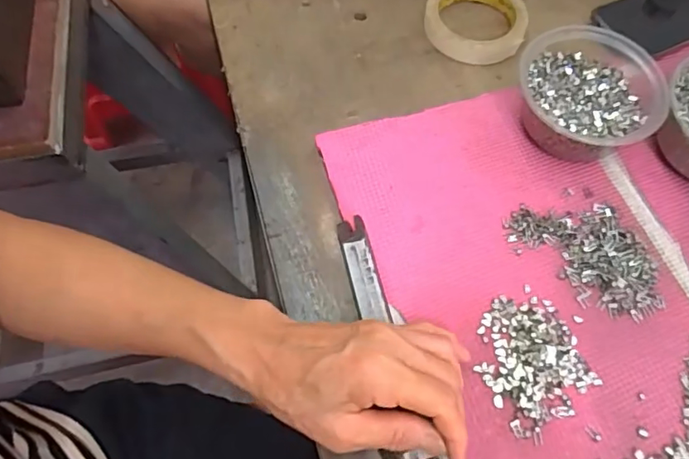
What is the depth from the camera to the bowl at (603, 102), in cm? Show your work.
Opposite edges: (520, 94), (669, 94)
Real size across the view ~ 12.4 cm
Size in the image = 669 - 520 = 149 px
Focal length ~ 530 px
Distance = focal length * real size / size in the image = 530 * 12.4 / 149 = 44.1 cm
